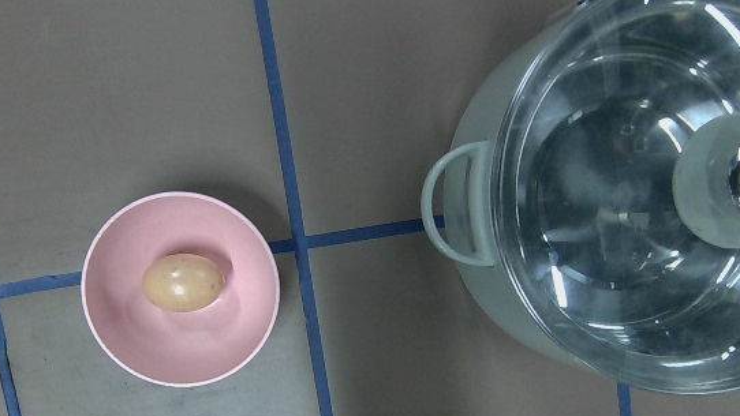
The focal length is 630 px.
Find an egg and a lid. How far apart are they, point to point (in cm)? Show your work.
Egg: at (183, 283), depth ~ 43.8 cm
Lid: at (630, 180), depth ~ 45.3 cm
Offset in the image plane ~ 32.5 cm
Depth offset = 45.3 - 43.8 = 1.5 cm
Straight-line distance = sqrt(offset in the image plane**2 + depth offset**2) = sqrt(32.5**2 + 1.5**2) = 32.5 cm
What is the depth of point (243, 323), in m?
0.467
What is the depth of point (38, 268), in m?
0.483
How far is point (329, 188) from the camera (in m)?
0.484
